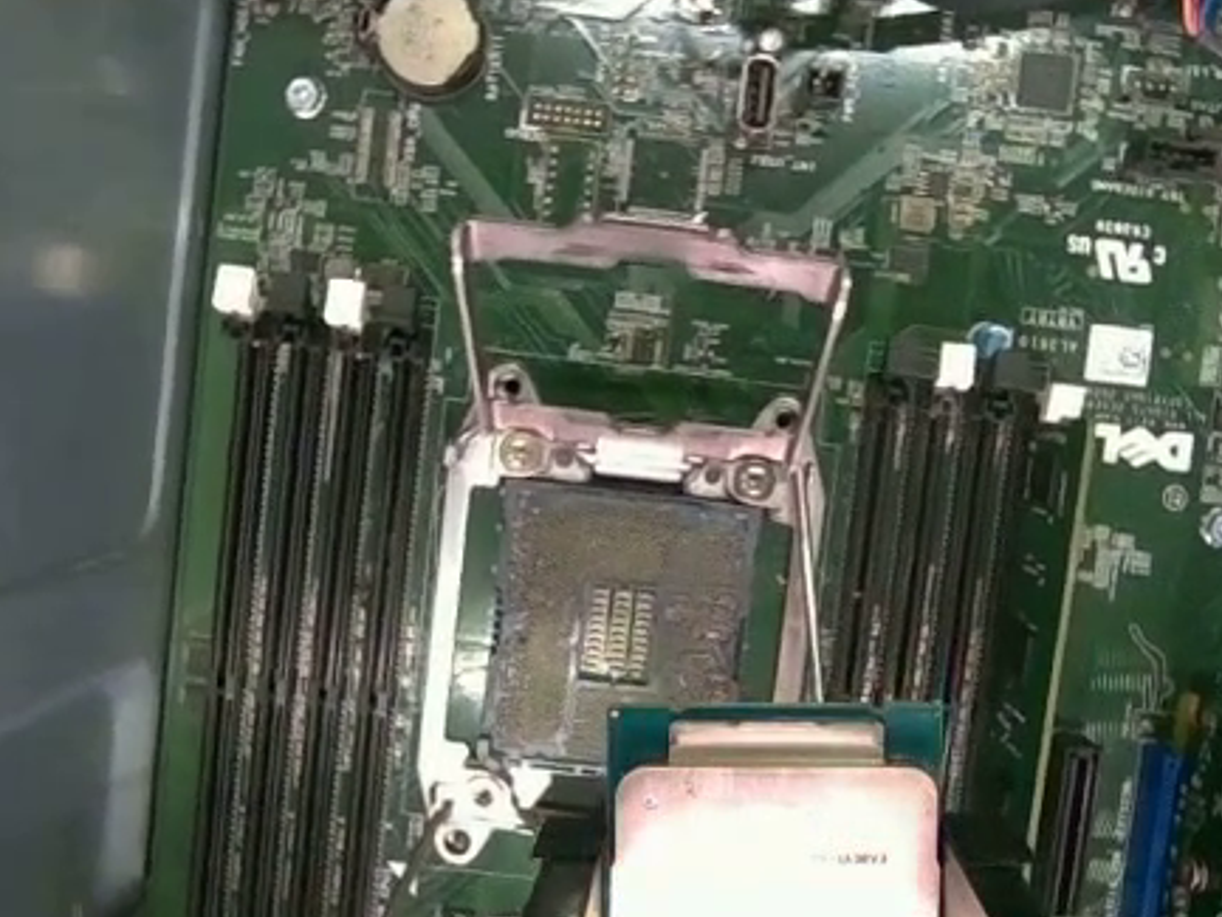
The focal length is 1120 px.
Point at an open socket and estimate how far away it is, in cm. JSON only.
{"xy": [627, 627], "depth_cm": 22.7}
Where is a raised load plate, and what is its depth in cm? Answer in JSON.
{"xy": [644, 314], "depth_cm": 22.6}
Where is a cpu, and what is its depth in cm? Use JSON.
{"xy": [771, 912], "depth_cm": 14.0}
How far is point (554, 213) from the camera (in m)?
0.23
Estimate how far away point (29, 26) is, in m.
0.16
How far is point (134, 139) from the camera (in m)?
0.20
